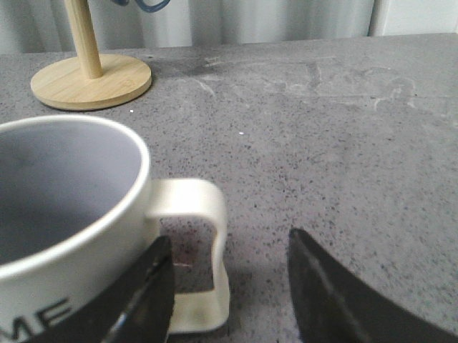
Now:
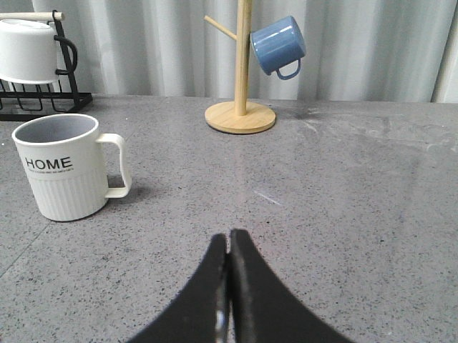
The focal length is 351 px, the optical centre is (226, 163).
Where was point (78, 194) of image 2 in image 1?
out of view
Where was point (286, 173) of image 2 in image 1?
hidden
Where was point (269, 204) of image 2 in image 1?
hidden
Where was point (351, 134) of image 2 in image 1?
[264, 94]
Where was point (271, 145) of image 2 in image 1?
[137, 126]
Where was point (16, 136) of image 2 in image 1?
out of view
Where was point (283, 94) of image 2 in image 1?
[172, 39]
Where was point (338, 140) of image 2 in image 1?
[246, 106]
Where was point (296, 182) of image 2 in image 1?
hidden
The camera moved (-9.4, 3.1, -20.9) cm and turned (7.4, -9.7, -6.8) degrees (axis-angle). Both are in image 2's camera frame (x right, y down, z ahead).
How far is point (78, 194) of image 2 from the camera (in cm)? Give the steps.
Same point in image 1: out of view, so can't triangulate
Depth by eye ≈ 37.1 cm
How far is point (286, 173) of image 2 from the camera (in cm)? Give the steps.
Same point in image 1: hidden, so can't triangulate
Depth by eye ≈ 47.2 cm
